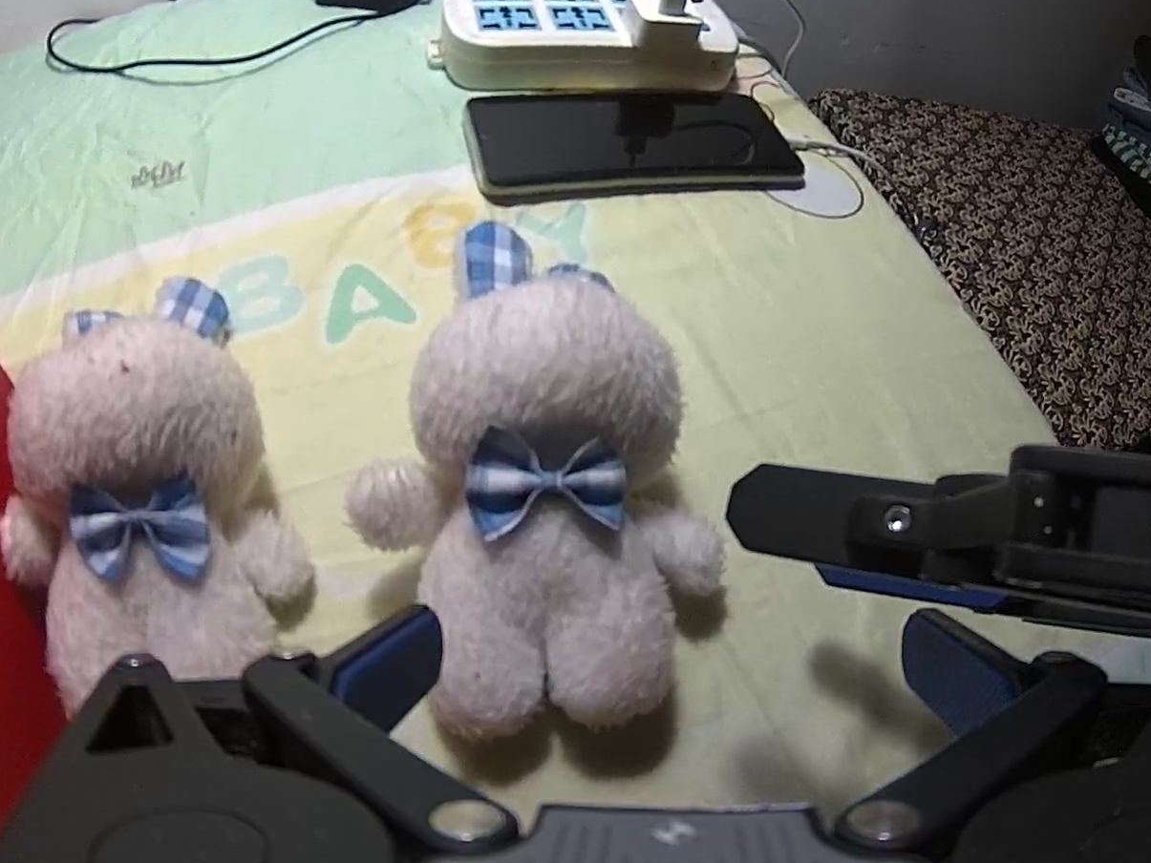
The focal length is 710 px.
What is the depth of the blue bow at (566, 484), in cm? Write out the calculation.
Real span ~ 4.0 cm
Opposite edges: (465, 484), (626, 484)
Span in pixels = 626 - 465 = 161 px
Depth = focal length * real span / span in pixels = 710 * 4.0 / 161 = 17.6 cm
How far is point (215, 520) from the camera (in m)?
0.17
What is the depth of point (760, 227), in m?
0.33
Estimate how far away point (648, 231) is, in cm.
30.5
